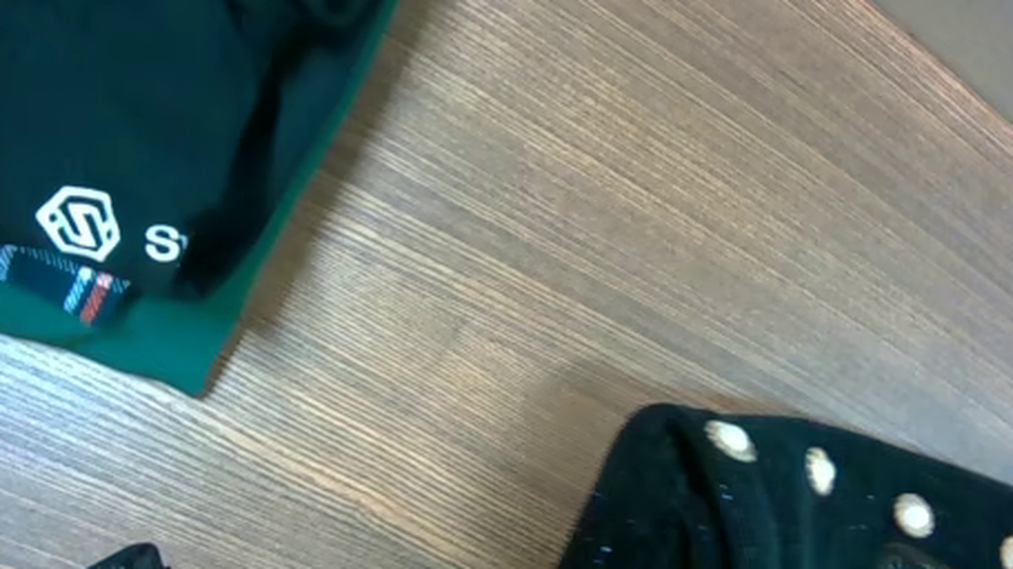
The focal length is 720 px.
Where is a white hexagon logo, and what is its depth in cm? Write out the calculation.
Location: (76, 214)
Edges: (39, 212), (119, 231)
Size in pixels = sqrt((119 - 39)^2 + (231 - 212)^2) = 82 px
Actual size ≈ 2.3 cm
Depth = focal length * actual size / size in pixels = 720 * 2.3 / 82 = 20.2 cm
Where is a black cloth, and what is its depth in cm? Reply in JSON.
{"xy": [52, 58], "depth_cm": 19.8}
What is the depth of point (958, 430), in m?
0.424
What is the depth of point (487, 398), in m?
0.337
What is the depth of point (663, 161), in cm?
36.9
